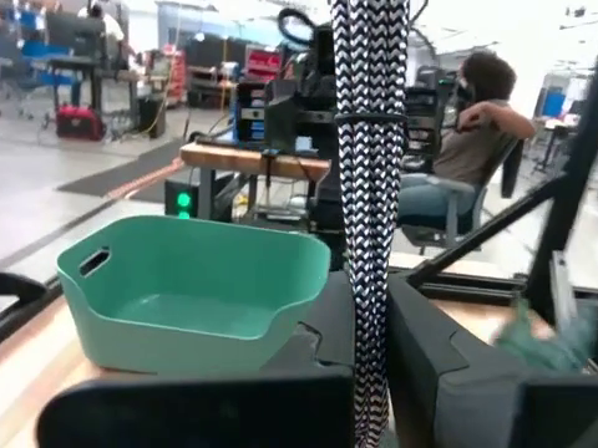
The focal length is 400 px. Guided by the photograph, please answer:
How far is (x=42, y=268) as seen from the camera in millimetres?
2443

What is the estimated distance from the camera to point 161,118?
17.769 ft

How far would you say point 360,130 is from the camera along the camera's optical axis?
8.4 cm

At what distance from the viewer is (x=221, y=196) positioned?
200.2cm

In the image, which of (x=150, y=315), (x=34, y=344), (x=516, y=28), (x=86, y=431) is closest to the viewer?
(x=86, y=431)

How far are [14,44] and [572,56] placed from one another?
6427 millimetres

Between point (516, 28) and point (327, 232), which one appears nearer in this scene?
point (327, 232)

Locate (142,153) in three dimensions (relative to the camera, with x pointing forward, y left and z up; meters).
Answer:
(5.091, 1.870, 0.851)

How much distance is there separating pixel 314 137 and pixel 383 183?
1.053 feet

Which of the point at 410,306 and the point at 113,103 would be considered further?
the point at 113,103

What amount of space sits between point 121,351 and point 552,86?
533.3cm

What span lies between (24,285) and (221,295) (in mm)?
240

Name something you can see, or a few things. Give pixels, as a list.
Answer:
- grey-silver cable (368, 187)

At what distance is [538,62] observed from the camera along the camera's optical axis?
432.9 cm

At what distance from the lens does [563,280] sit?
0.602m

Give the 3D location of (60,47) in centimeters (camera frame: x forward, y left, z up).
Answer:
(507.7, 280.7, 209.0)

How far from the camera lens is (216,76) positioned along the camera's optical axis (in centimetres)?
522.6

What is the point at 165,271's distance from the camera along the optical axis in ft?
1.925
